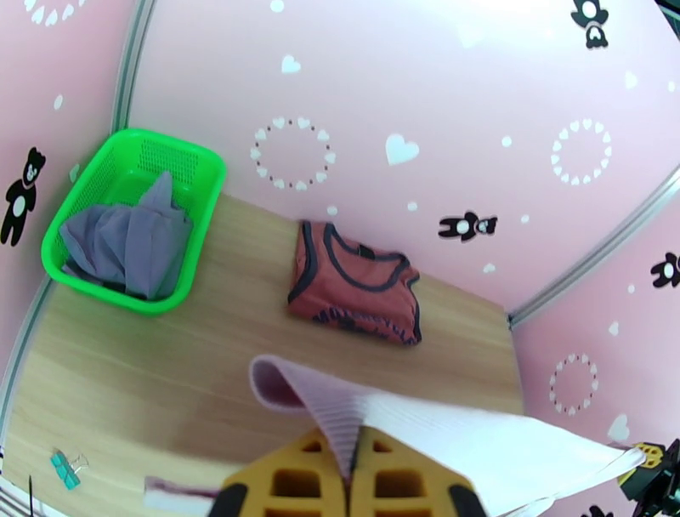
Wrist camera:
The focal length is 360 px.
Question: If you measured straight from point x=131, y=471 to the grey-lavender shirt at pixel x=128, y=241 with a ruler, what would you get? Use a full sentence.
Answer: Going straight from point x=131, y=471 to the grey-lavender shirt at pixel x=128, y=241 covers 345 millimeters.

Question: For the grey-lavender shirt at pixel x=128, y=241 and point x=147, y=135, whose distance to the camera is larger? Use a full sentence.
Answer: Of the grey-lavender shirt at pixel x=128, y=241 and point x=147, y=135, the camera is farther from point x=147, y=135.

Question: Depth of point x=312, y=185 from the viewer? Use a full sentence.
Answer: From the look of it, point x=312, y=185 is 724 millimeters from the camera.

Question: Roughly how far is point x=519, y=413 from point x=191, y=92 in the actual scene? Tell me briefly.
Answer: From point x=519, y=413 to point x=191, y=92 it is 1057 millimeters.

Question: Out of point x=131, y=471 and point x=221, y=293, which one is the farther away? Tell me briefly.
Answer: For point x=131, y=471 versus point x=221, y=293, the deeper object is point x=221, y=293.

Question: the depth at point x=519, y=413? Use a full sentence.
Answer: Seen from the camera, point x=519, y=413 lies at a depth of 795 millimeters.

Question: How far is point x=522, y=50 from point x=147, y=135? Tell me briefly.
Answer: The Euclidean distance from point x=522, y=50 to point x=147, y=135 measures 726 millimeters.

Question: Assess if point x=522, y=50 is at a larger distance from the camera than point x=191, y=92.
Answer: no

